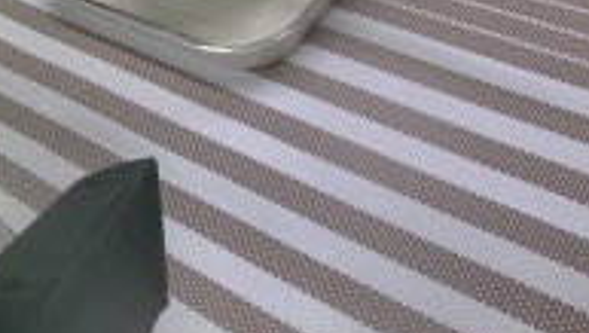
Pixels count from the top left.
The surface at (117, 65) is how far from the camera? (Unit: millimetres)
approximately 287 millimetres
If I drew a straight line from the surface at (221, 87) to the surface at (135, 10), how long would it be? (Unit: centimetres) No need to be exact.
approximately 6 centimetres
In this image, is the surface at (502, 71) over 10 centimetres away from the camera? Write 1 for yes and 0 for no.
1
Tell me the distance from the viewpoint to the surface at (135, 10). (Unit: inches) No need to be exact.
approximately 12 inches
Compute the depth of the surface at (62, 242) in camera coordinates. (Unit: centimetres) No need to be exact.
approximately 6 centimetres
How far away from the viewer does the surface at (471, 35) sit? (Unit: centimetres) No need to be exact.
approximately 26 centimetres
